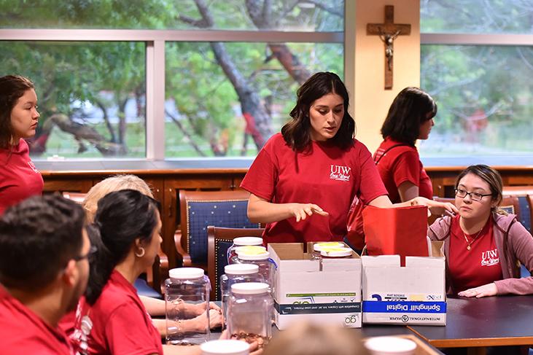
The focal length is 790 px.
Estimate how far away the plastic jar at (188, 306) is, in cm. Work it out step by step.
Edge pixels: (187, 267), (187, 344)
Real size: about 26.5 cm
Size in the image = 344 - 267 = 77 px
Depth = focal length * real size / size in the image = 790 * 26.5 / 77 = 271.9 cm
